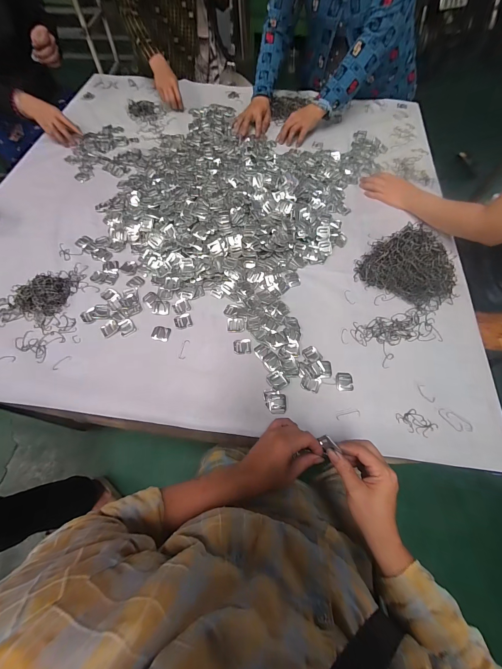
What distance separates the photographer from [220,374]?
528mm

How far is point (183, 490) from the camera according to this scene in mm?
355

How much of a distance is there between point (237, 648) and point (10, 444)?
1461 millimetres

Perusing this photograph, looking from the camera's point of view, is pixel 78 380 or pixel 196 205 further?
pixel 196 205

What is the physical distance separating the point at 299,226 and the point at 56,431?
1.239 meters

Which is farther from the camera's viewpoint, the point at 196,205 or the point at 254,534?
the point at 196,205

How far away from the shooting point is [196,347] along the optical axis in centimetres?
54.8

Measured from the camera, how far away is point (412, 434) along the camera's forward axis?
0.478 m

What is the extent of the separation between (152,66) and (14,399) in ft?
3.369

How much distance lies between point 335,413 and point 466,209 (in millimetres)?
544

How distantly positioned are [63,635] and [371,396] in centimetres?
48.7

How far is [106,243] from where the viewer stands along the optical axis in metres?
0.657

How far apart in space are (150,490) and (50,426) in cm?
106.5

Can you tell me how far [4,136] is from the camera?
3.256ft

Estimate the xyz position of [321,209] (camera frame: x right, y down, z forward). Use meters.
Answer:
(0.183, -0.324, 0.708)

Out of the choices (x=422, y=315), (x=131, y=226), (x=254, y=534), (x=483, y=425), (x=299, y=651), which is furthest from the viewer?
(x=131, y=226)

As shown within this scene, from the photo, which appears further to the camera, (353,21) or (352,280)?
(353,21)

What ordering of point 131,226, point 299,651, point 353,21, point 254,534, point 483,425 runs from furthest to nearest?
1. point 353,21
2. point 131,226
3. point 483,425
4. point 254,534
5. point 299,651

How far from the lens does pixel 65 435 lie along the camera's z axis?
1145 millimetres

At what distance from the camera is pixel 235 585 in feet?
0.687

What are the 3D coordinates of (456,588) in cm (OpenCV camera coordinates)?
(68.0, 84.1, 90.7)

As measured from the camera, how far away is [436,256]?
0.516 metres

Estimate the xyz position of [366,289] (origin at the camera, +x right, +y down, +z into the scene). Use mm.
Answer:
(261, -102, 618)
